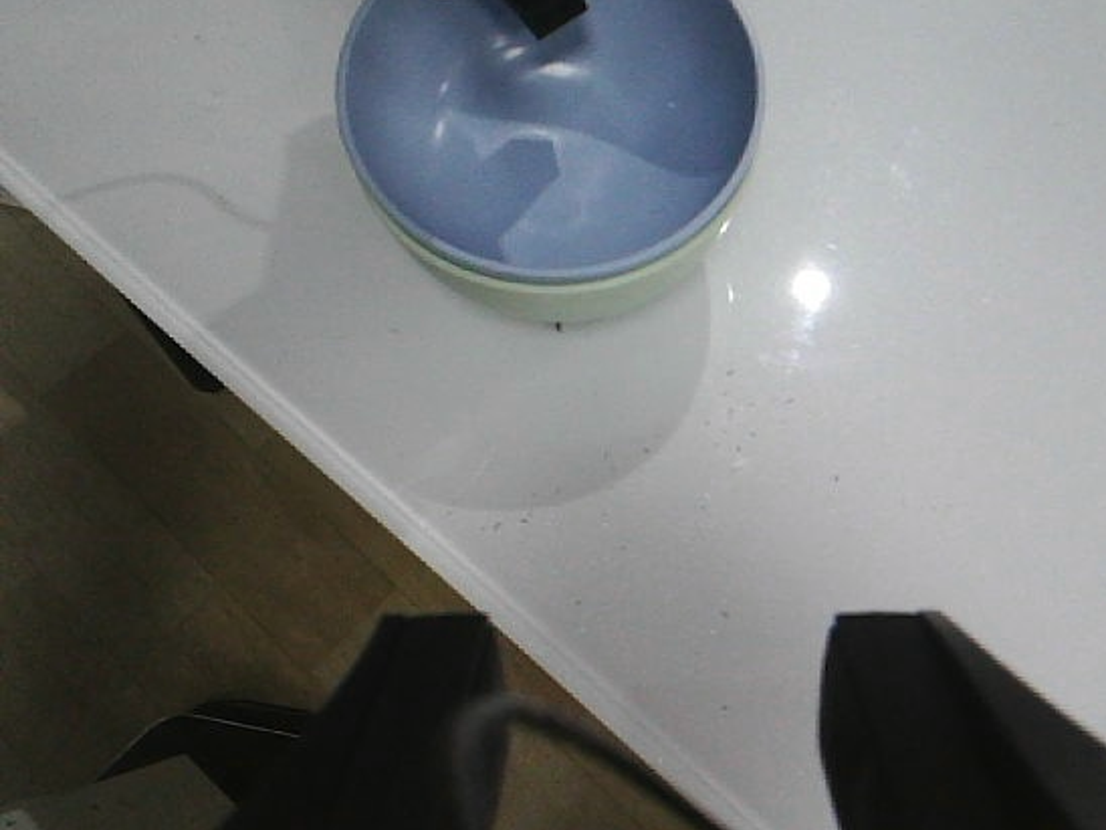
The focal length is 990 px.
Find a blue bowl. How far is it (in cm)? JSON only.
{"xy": [558, 160], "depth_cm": 37.2}
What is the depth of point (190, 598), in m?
1.02
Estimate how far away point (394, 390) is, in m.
0.35
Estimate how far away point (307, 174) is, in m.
0.39
